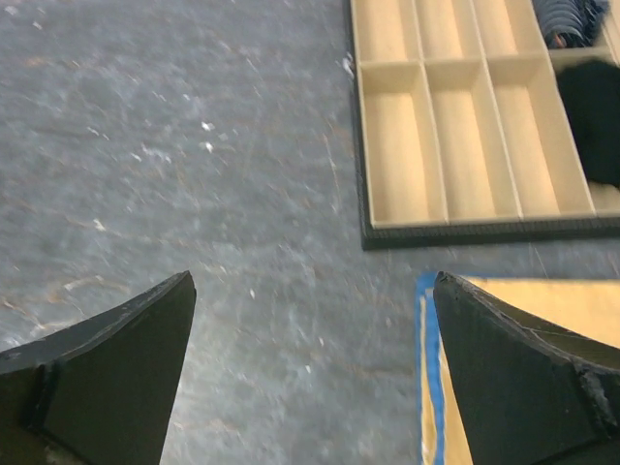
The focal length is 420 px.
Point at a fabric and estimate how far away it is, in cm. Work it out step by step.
Location: (604, 94)
Edges: (584, 172), (611, 63)
Span in the image = √((611 − 584)² + (172 − 63)²) = 112 px
Physical span ≈ 9.4 cm
Depth = focal length × physical span ÷ span in the image = 420 × 9.4 ÷ 112 = 35.2 cm
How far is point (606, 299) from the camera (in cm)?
32.7
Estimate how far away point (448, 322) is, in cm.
13.4
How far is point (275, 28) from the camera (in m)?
0.47
